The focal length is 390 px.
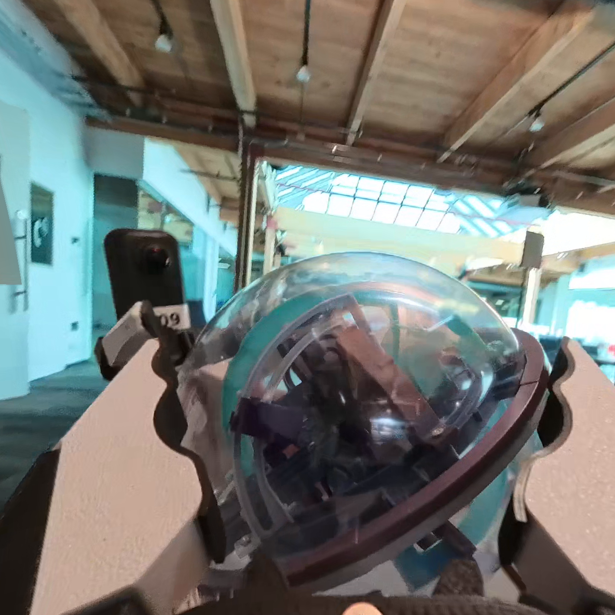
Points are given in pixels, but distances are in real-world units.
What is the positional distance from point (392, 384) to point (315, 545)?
51mm

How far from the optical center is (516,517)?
59mm

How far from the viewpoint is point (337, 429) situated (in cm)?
11.4

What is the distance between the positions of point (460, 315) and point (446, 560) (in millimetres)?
76

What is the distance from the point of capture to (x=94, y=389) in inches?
163.66

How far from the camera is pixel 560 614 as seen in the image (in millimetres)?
50

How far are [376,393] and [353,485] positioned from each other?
0.028 m

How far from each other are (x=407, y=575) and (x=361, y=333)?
76mm

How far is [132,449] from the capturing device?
0.082 metres

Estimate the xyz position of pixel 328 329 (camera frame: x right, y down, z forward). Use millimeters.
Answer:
(8, 9, 128)

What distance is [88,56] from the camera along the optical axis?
487.6 centimetres

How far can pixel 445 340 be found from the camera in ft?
0.400

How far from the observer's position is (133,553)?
0.061m

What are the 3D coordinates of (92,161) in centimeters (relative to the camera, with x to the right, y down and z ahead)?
(-251.6, -167.7, 545.8)

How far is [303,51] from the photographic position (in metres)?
4.137

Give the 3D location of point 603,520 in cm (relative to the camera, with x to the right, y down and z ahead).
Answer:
(5.1, 3.7, 5.6)
